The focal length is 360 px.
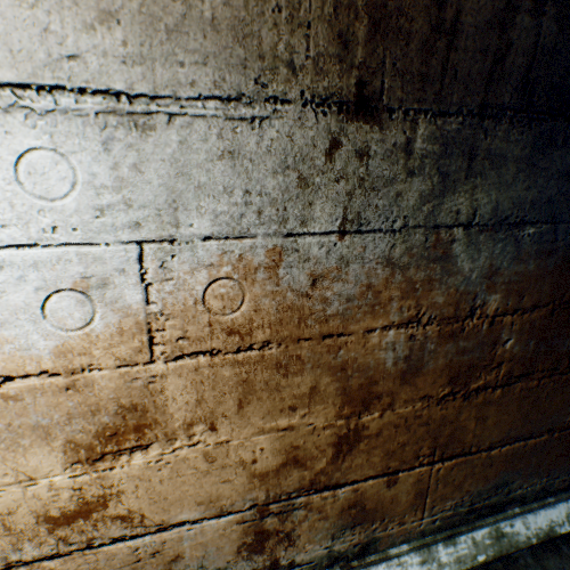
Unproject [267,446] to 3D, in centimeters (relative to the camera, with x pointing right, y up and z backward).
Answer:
(-5, -53, -125)

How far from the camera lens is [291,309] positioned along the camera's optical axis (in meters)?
1.09

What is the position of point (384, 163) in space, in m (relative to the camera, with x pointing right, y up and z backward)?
(0.28, 0.34, -0.98)

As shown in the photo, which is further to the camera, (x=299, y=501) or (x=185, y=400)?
(x=299, y=501)

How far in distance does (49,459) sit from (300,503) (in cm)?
83

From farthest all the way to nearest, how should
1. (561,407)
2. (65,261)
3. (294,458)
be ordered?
(561,407) → (294,458) → (65,261)

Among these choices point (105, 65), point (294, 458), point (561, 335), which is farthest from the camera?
point (561, 335)

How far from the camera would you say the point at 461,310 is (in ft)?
4.07

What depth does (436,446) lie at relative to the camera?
4.80 feet

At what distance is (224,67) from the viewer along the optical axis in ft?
2.69

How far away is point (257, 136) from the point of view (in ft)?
2.91

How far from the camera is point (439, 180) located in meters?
1.04

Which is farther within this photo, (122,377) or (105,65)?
(122,377)

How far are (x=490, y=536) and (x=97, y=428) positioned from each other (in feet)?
5.93

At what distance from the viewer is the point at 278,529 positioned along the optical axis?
4.63ft

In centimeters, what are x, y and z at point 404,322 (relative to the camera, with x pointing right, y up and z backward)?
(40, -12, -120)

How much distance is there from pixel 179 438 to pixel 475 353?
3.50 feet

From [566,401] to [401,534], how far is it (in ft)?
3.07

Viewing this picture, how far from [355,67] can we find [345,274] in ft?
1.81

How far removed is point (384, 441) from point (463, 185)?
0.96 meters

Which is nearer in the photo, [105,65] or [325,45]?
[105,65]

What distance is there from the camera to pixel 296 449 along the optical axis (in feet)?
4.23

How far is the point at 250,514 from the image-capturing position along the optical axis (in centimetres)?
135
